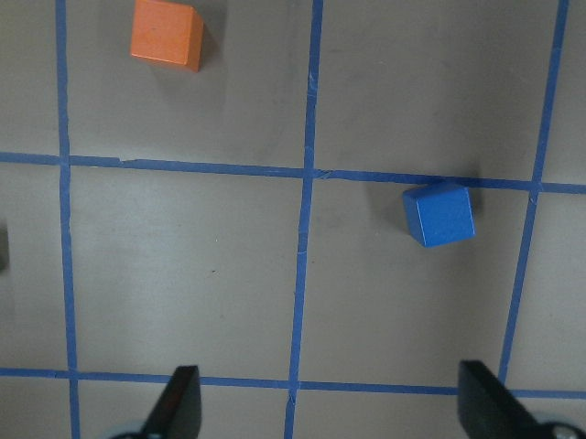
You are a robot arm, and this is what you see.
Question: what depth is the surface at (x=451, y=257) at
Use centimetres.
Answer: 45.6 centimetres

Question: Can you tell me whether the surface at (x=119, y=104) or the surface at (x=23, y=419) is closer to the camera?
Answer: The surface at (x=119, y=104)

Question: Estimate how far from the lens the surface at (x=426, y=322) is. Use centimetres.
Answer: 47.0 centimetres

